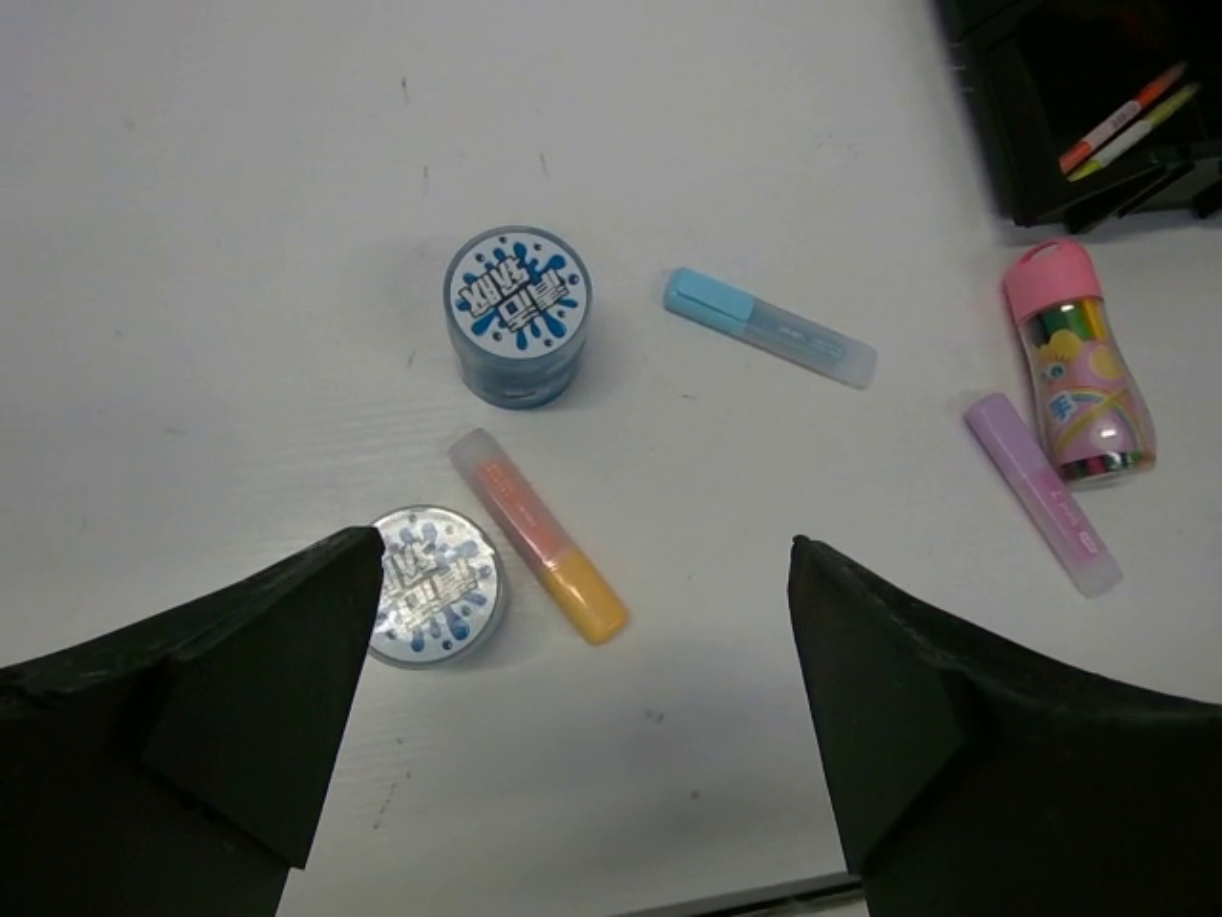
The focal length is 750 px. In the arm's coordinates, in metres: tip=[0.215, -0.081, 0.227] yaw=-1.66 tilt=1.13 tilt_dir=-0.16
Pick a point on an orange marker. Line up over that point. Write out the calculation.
Orange marker: pixel (489, 472)
Going straight down, the gripper lands at: (535, 610)
Error right in the image: about -0.024 m
Error up in the image: about 0.063 m
Image right, in the arm's axes = (cos(yaw), sin(yaw)) = (cos(-1.66), sin(-1.66)) = (-0.089, -0.996)
Image up, in the arm's axes = (-sin(yaw), cos(yaw)) = (0.996, -0.089)
Move = error right * image right + error up * image up = -0.024 * (-0.089, -0.996) + 0.063 * (0.996, -0.089) = (0.065, 0.018) m
Target = tip + move = (0.215, -0.081) + (0.065, 0.018) = (0.280, -0.063) m
Length of the move = sqrt(0.065^2 + 0.018^2) = 0.067 m
Lined up to begin with (within 0.02 m)? 0.067 >= 0.02, so no
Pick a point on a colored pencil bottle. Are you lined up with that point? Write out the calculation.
Colored pencil bottle: pixel (1096, 430)
Going straight down, the gripper lands at: (535, 610)
Error right in the image: about 0.275 m
Error up in the image: about 0.090 m
Image right, in the arm's axes = (cos(yaw), sin(yaw)) = (cos(-1.66), sin(-1.66)) = (-0.089, -0.996)
Image up, in the arm's axes = (-sin(yaw), cos(yaw)) = (0.996, -0.089)
Move = error right * image right + error up * image up = 0.275 * (-0.089, -0.996) + 0.090 * (0.996, -0.089) = (0.065, -0.282) m
Target = tip + move = (0.215, -0.081) + (0.065, -0.282) = (0.280, -0.363) m
Length of the move = sqrt(0.065^2 + (-0.282)^2) = 0.289 m
Lined up (within 0.02 m)? 0.289 >= 0.02, so no
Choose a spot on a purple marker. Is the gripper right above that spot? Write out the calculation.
Purple marker: pixel (995, 421)
Going straight down, the gripper lands at: (535, 610)
Error right in the image: about 0.238 m
Error up in the image: about 0.101 m
Image right, in the arm's axes = (cos(yaw), sin(yaw)) = (cos(-1.66), sin(-1.66)) = (-0.089, -0.996)
Image up, in the arm's axes = (-sin(yaw), cos(yaw)) = (0.996, -0.089)
Move = error right * image right + error up * image up = 0.238 * (-0.089, -0.996) + 0.101 * (0.996, -0.089) = (0.079, -0.246) m
Target = tip + move = (0.215, -0.081) + (0.079, -0.246) = (0.294, -0.327) m
Length of the move = sqrt(0.079^2 + (-0.246)^2) = 0.258 m
Lined up (within 0.02 m)? 0.258 >= 0.02, so no
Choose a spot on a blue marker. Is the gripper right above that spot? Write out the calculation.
Blue marker: pixel (697, 297)
Going straight down, the gripper lands at: (535, 610)
Error right in the image: about 0.078 m
Error up in the image: about 0.160 m
Image right, in the arm's axes = (cos(yaw), sin(yaw)) = (cos(-1.66), sin(-1.66)) = (-0.089, -0.996)
Image up, in the arm's axes = (-sin(yaw), cos(yaw)) = (0.996, -0.089)
Move = error right * image right + error up * image up = 0.078 * (-0.089, -0.996) + 0.160 * (0.996, -0.089) = (0.152, -0.092) m
Target = tip + move = (0.215, -0.081) + (0.152, -0.092) = (0.367, -0.173) m
Length of the move = sqrt(0.152^2 + (-0.092)^2) = 0.178 m
Lined up (within 0.02 m)? 0.178 >= 0.02, so no
